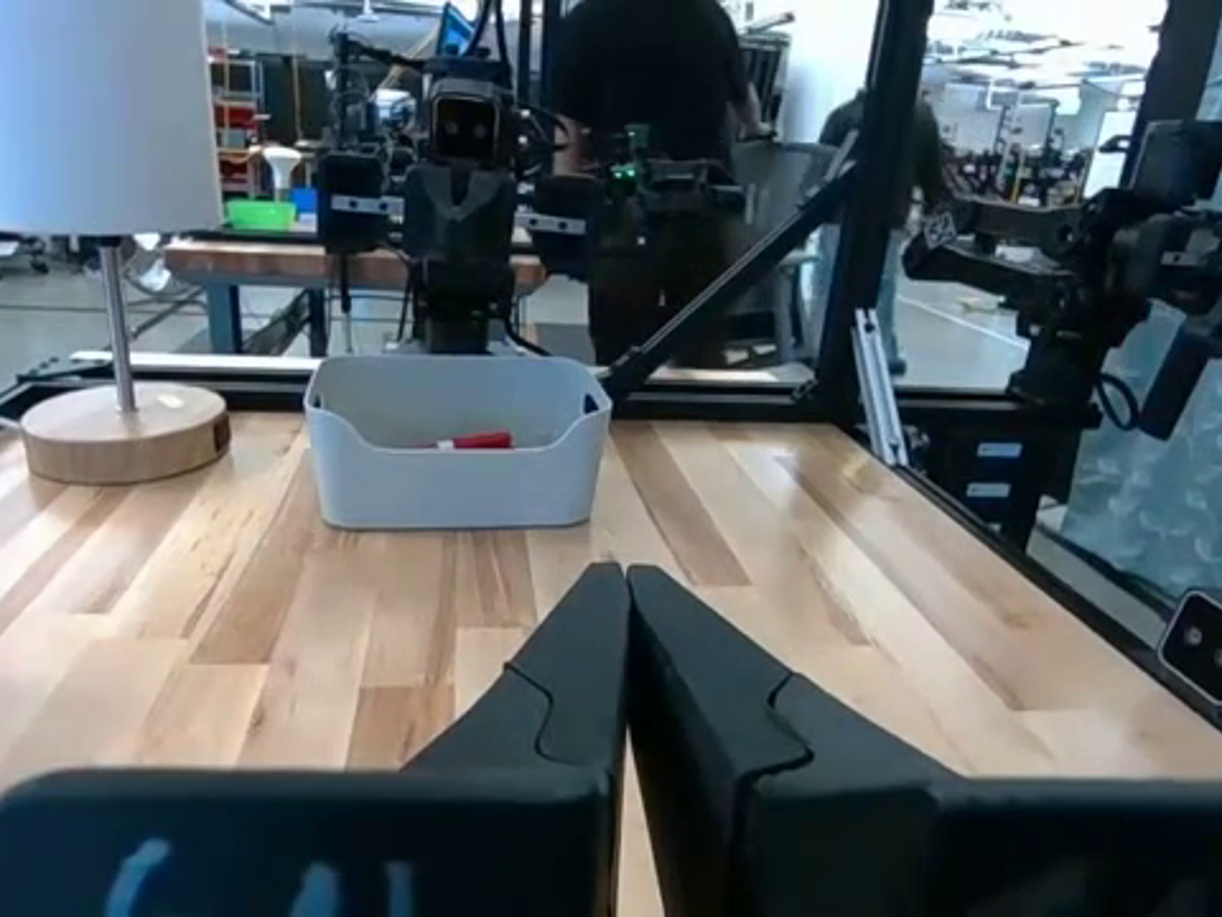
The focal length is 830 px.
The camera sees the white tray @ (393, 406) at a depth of 63.8 centimeters.
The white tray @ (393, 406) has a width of 18.5 centimeters.
